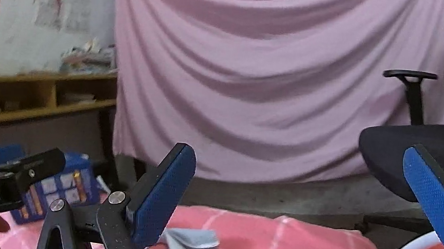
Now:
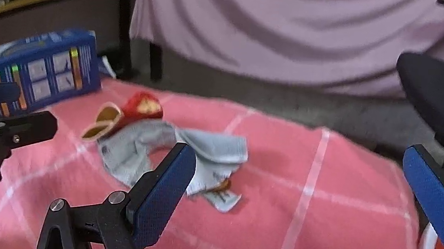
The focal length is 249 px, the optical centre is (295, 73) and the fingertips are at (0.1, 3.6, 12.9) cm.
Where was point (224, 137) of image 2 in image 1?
[202, 231]
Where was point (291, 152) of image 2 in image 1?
[256, 237]
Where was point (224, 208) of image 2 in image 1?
out of view
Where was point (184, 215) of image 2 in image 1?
out of view
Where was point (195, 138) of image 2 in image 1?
[179, 233]
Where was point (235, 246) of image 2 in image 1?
out of view
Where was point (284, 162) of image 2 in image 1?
[250, 244]
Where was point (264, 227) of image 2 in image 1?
out of view
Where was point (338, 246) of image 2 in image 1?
out of view
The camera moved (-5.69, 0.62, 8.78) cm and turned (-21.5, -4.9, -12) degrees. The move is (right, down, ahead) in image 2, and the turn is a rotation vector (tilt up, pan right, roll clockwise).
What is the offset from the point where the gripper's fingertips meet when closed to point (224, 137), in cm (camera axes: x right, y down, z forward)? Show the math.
Same point in image 1: (202, 231)
Lens distortion: too large to triangulate
Estimated depth ≈ 22.5 cm
Right of the camera ≈ -6.8 cm
Down from the camera ≈ 6.1 cm
Offset = (right, down, depth) - fingertips = (-6.8, 6.1, 22.5) - (0.1, 3.6, 12.9) = (-6.9, 2.5, 9.6) cm
Would closing now pinch that exact spot? no
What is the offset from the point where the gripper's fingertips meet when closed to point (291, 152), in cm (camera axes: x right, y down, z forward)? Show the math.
Same point in image 1: (256, 237)
Lens distortion: too large to triangulate
Estimated depth ≈ 26.3 cm
Right of the camera ≈ -0.4 cm
Down from the camera ≈ 8.7 cm
Offset = (right, down, depth) - fingertips = (-0.4, 8.7, 26.3) - (0.1, 3.6, 12.9) = (-0.5, 5.1, 13.4) cm
Would closing now pinch that exact spot? no
